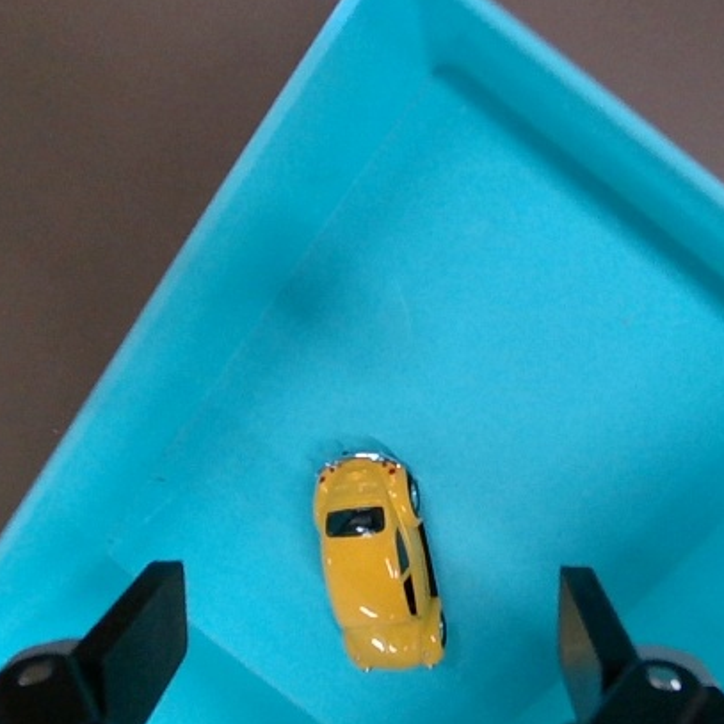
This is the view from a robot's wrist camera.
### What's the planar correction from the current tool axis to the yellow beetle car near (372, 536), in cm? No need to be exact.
left by 1 centimetre / down by 4 centimetres

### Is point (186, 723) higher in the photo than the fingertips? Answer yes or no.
no

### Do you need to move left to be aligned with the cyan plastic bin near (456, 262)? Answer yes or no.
no

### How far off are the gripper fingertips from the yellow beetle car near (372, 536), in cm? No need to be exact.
13 centimetres

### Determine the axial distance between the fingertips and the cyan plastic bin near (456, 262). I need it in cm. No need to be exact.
14 centimetres

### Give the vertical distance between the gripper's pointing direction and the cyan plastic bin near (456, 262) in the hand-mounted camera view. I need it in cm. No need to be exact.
up by 8 centimetres

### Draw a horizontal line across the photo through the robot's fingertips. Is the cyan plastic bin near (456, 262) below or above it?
above

